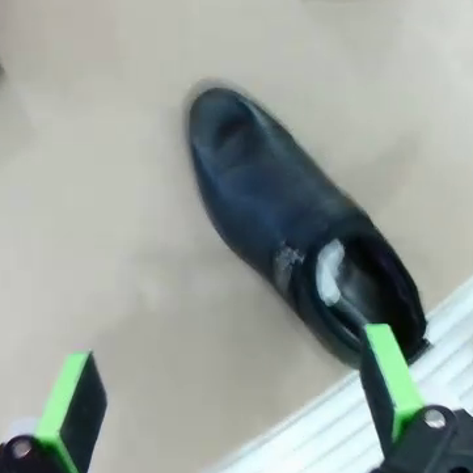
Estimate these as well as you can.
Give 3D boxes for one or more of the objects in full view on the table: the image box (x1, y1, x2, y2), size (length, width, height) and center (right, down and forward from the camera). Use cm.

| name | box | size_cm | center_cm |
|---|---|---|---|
| black leather shoe | [187, 88, 426, 367] | [24.7, 8.3, 8.7] | [4.1, -0.7, 35.9] |

